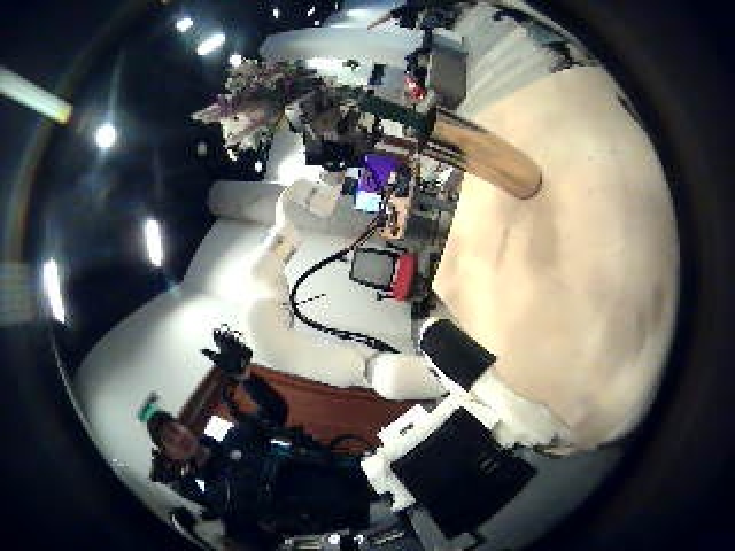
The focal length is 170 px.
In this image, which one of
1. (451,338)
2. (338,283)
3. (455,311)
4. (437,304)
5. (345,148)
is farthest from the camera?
(338,283)

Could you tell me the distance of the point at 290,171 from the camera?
11.394ft

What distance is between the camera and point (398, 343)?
2078 millimetres

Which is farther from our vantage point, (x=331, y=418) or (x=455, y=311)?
(x=331, y=418)

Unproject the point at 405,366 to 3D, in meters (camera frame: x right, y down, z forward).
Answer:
(0.083, 0.183, 0.305)

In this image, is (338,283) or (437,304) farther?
(338,283)

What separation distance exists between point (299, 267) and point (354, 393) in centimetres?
162.9

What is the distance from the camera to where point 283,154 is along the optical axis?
3324 millimetres

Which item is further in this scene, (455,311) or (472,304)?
(455,311)

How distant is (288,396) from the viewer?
47.52 inches

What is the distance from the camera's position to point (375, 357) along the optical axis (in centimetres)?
35.7

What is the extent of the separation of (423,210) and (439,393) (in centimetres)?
250.9

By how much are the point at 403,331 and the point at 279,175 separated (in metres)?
4.131

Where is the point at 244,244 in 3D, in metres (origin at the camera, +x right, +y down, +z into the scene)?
(-1.730, -0.398, 2.229)

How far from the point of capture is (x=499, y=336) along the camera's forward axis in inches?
12.65

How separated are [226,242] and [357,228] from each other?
2027 millimetres

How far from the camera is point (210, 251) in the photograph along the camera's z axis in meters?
2.051

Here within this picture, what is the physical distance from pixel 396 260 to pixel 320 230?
47.99 inches

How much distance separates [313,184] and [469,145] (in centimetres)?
40.1

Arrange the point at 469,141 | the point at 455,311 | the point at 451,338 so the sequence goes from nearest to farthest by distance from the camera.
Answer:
the point at 451,338 → the point at 469,141 → the point at 455,311

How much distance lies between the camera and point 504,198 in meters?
0.362

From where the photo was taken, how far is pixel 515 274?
31.2 centimetres

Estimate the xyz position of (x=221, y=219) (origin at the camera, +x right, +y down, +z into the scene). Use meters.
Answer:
(-2.429, -0.904, 2.395)
